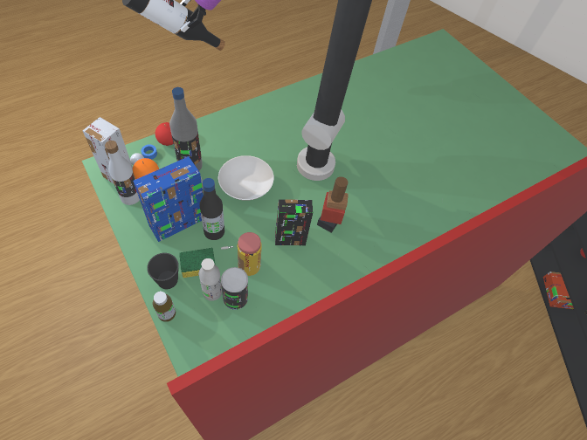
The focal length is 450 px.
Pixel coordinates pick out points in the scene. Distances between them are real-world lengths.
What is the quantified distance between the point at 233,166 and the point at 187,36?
1.285ft

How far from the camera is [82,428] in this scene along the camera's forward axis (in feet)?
5.686

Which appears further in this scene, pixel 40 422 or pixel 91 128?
pixel 40 422

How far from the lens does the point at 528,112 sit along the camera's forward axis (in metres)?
1.646

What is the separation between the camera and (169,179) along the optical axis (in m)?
1.089

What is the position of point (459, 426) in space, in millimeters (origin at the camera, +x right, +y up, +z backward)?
(678, -851, -1884)

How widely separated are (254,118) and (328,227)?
494 millimetres

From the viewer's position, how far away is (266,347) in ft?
2.469

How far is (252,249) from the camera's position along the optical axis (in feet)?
3.587

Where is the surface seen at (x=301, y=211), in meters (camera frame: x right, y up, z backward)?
(0.019, 0.021, -1.127)

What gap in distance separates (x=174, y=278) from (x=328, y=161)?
0.599 metres

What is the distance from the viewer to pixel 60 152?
2451mm

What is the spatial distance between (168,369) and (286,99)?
4.030ft

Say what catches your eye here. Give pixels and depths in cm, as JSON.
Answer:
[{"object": "bowl", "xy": [245, 177], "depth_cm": 137.7}, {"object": "bottle", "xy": [210, 280], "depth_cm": 105.9}, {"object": "box", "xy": [293, 222], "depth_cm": 116.2}, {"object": "sponge", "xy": [194, 261], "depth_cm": 117.1}]

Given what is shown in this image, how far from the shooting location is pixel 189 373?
69.2 cm

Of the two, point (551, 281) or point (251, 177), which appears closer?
point (251, 177)

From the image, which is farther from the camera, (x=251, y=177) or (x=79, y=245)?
(x=79, y=245)

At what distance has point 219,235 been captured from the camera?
48.95 inches
